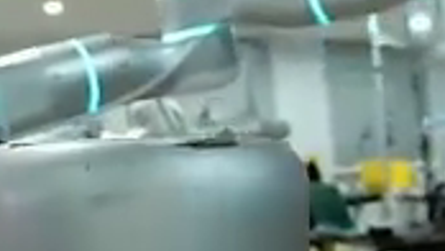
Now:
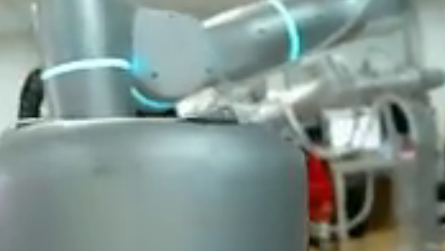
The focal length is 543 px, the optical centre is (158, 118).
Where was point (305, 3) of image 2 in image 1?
[113, 49]
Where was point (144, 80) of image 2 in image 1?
out of view
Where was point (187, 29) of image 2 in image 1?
out of view
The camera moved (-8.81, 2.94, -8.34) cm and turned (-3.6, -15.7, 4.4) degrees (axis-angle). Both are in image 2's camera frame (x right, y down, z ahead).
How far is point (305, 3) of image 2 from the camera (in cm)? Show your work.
Same point in image 1: (113, 49)
Lens distortion: too large to triangulate
Depth ~ 76.0 cm
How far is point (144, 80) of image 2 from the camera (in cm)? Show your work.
Same point in image 1: out of view, so can't triangulate
Depth ~ 61.3 cm
